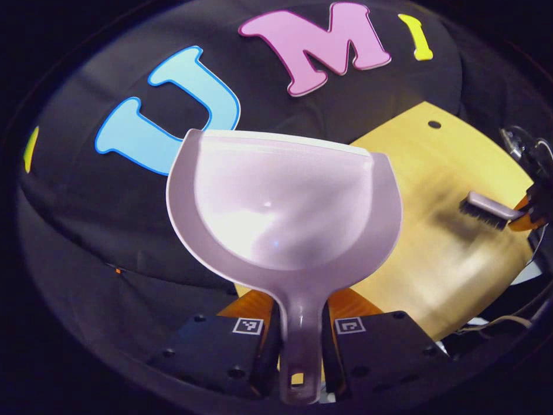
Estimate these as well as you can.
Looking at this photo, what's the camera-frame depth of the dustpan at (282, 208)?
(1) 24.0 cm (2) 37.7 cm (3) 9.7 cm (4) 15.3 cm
(4) 15.3 cm
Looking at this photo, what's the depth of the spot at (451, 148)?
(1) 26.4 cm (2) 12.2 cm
(1) 26.4 cm
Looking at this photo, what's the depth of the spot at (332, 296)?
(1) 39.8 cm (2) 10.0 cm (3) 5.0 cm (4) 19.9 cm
(2) 10.0 cm
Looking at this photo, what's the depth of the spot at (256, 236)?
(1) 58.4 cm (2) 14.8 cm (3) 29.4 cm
(2) 14.8 cm
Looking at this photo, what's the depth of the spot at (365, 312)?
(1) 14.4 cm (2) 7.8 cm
(2) 7.8 cm
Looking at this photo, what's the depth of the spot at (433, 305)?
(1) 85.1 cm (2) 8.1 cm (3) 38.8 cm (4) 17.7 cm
(4) 17.7 cm
